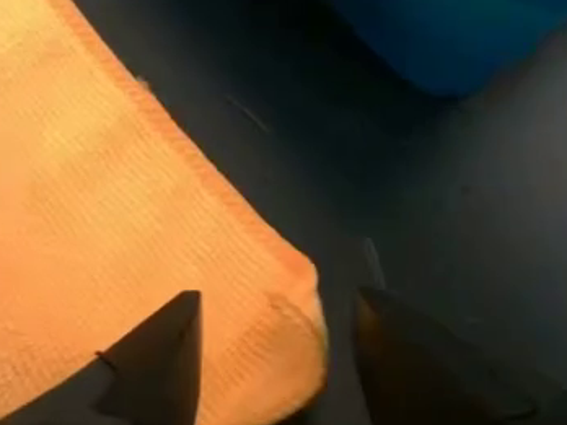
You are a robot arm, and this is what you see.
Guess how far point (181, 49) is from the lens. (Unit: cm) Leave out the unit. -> 16
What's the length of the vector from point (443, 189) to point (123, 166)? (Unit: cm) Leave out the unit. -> 9
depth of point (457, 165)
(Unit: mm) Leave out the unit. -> 165
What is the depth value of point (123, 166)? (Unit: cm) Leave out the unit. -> 13
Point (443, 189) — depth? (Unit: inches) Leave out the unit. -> 6
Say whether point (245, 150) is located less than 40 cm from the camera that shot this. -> Yes
